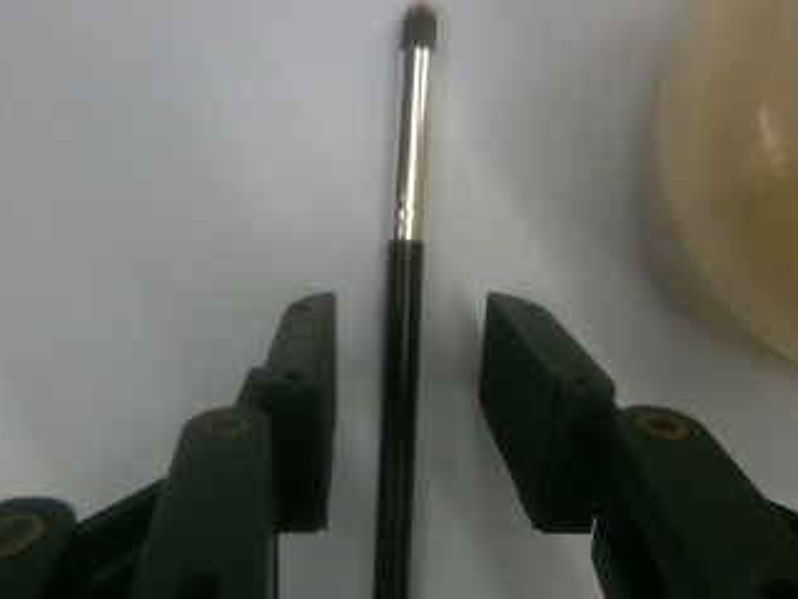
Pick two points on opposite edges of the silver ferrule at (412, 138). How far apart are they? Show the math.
True size ≈ 4.2 cm
Endpoints: (408, 238), (416, 49)
Apparent size = √((416 − 408)² + (238 − 49)²) = 189 px
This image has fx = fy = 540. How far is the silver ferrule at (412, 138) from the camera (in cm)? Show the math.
Depth = focal length × true size ÷ apparent size = 540 × 4.2 ÷ 189 = 12.0 cm
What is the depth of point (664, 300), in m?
0.12
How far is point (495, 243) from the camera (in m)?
0.12
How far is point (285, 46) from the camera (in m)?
0.12
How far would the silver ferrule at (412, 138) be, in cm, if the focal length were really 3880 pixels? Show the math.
Depth = focal length × true size ÷ apparent size = 3880 × 4.2 ÷ 189 = 86.2 cm
